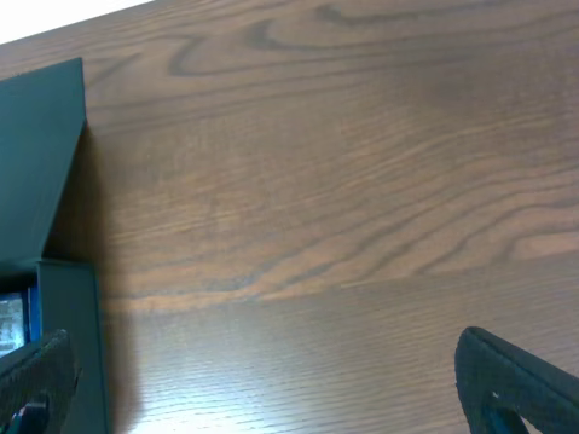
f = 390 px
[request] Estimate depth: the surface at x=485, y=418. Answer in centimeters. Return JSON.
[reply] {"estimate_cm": 8.3}
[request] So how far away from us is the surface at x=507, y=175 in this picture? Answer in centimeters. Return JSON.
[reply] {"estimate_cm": 35.9}
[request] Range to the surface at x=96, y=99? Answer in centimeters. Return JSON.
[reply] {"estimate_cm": 42.2}
